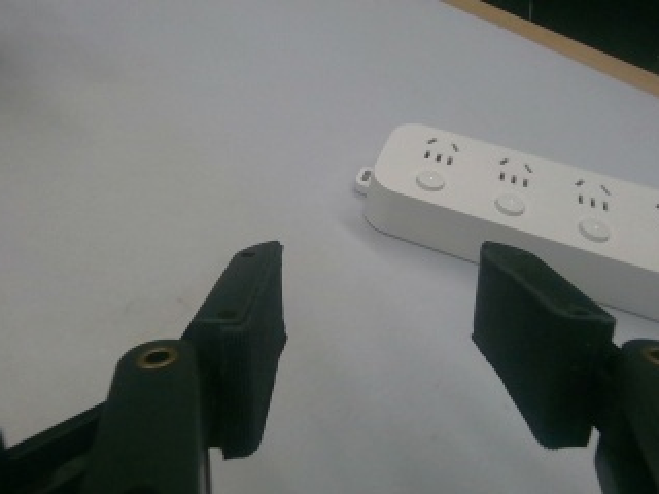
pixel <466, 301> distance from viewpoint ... 22 centimeters
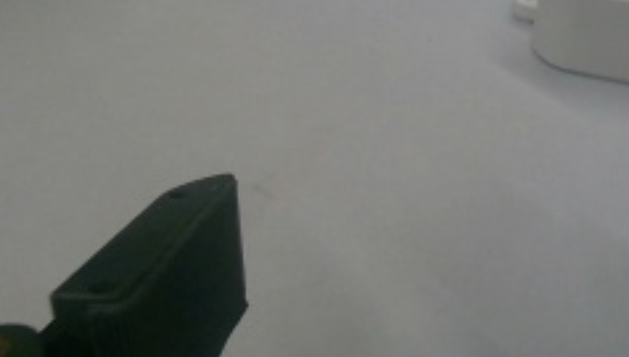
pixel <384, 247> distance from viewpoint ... 15 centimeters
